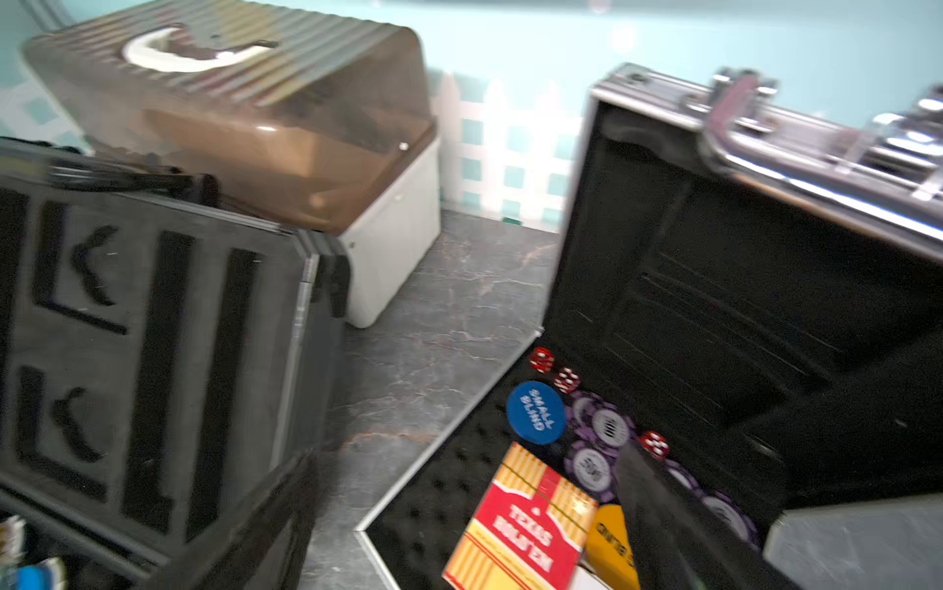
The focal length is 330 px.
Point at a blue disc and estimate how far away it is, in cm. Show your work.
Pixel: (536, 413)
Edge pixels: (507, 417), (564, 409)
Size in pixels = sqrt((564 - 507)**2 + (417 - 409)**2) = 58 px
Real size ~ 5.0 cm
Distance from the camera = focal length * real size / size in pixels = 330 * 5.0 / 58 = 28.4 cm
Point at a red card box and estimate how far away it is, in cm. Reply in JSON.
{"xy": [521, 526], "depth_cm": 22.1}
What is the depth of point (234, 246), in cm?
19.3
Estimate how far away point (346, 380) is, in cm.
32.8
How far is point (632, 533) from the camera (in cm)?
9.0
